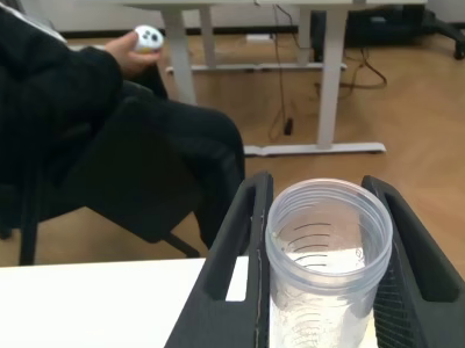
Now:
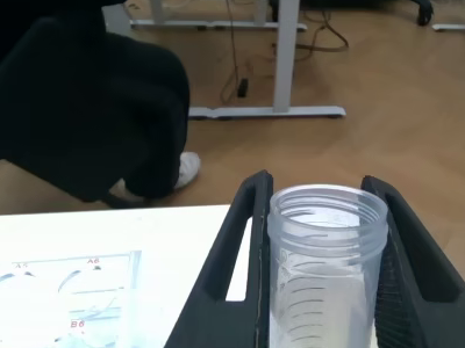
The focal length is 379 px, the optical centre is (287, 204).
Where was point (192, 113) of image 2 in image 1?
[245, 151]
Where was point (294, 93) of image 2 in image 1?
[337, 130]
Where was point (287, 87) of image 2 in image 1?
[331, 125]
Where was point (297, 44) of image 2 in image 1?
[340, 83]
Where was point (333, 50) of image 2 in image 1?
[372, 87]
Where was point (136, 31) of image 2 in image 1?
[193, 76]
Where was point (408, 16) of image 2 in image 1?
[445, 51]
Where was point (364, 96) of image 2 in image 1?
[403, 132]
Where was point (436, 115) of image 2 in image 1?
out of view
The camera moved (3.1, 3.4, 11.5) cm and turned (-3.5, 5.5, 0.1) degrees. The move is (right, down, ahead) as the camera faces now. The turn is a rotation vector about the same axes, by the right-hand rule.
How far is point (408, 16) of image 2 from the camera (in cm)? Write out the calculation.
In image 1: (445, 51)
Lens distortion: small
Without the rotation = (445, 51) rotated by (3.5, -5.5, -0.1) degrees = (407, 29)
Disparity in y = 29 - 16 = 13 px
Pixels from centre = 29 - 204 = -175 px
Depth = (focal length × move down - pixels from centre × move ahead) / disparity = (379 × 3.4 - (-175) × 11.5) / 13 = (1288.6 - (-2012.5)) / 13 = 3301.1 / 13 = 253.9 cm
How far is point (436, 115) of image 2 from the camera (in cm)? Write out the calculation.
In image 1: out of view, so can't triangulate
Estimated depth ≈ 176.4 cm
